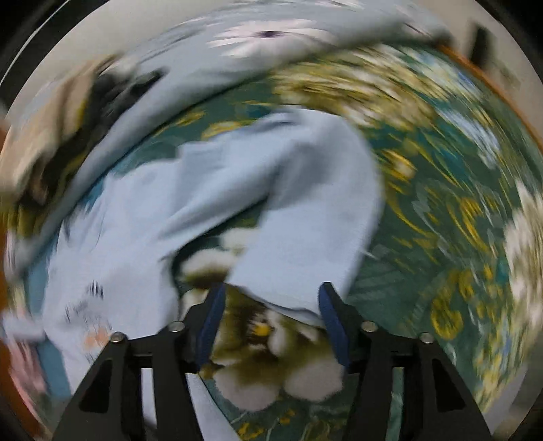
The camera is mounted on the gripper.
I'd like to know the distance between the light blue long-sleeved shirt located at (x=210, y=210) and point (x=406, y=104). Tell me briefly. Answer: Roughly 294 millimetres in a straight line.
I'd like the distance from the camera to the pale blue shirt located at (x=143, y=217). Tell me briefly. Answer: It's roughly 211 millimetres from the lens.
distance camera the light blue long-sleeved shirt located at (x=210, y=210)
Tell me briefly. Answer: 188 millimetres, roughly.
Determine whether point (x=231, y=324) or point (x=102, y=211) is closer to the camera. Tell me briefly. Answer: Pretty sure it's point (x=231, y=324).
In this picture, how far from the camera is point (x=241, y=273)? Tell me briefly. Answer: It's 166 millimetres away.
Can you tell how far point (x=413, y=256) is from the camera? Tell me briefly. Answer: It's roughly 148 millimetres from the lens.
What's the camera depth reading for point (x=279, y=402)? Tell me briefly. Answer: Roughly 131 millimetres from the viewpoint.
